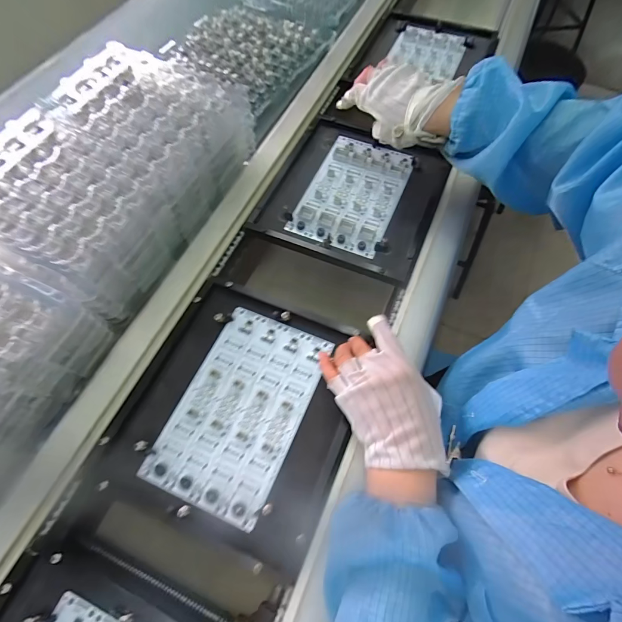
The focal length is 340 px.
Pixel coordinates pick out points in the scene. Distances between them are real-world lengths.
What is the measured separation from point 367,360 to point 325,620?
228 millimetres

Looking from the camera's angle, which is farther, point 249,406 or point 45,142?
point 45,142

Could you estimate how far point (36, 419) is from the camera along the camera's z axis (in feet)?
1.119

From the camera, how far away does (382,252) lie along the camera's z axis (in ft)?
1.509

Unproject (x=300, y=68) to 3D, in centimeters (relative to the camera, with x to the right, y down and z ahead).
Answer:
(-1.9, -44.3, 66.4)

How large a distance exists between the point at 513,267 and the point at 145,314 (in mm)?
1471

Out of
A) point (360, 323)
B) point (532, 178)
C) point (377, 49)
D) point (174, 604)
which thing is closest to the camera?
point (174, 604)

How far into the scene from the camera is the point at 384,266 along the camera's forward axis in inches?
17.59

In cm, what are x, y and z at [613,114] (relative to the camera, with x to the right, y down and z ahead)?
(29.8, -19.1, 34.4)

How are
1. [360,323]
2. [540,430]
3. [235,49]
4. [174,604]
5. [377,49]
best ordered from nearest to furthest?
[540,430] → [174,604] → [360,323] → [235,49] → [377,49]

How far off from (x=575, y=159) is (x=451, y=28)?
586 mm

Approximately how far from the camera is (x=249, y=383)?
0.382 metres

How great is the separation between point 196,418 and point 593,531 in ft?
1.098

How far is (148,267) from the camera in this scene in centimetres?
40.7

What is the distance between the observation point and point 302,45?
26.63 inches

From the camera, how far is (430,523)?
238 millimetres

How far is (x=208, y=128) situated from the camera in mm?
447

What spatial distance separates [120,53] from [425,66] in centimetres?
53.0

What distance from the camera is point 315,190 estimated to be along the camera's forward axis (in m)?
0.520

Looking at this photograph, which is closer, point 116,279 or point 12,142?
point 116,279

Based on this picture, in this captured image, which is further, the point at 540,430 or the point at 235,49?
the point at 235,49

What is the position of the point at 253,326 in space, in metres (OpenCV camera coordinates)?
(-0.069, 0.022, 0.414)

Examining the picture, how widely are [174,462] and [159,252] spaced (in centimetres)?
23.9
